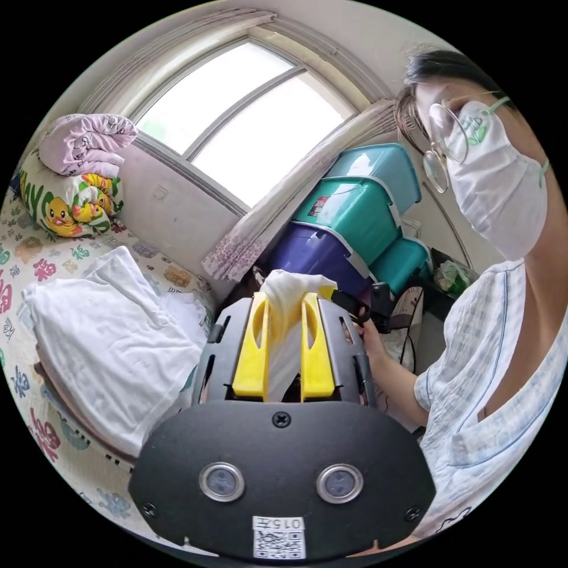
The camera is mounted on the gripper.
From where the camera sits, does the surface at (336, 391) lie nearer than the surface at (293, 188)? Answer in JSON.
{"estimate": true}
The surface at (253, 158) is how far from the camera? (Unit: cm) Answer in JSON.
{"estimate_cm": 90.6}
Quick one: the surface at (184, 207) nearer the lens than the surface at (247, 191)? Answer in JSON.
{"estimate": true}
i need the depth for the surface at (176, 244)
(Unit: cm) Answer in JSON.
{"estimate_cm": 82.7}
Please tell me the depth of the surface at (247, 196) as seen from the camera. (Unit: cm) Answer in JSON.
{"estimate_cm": 99.1}
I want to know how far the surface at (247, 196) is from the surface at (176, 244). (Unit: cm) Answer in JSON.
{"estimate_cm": 55.1}
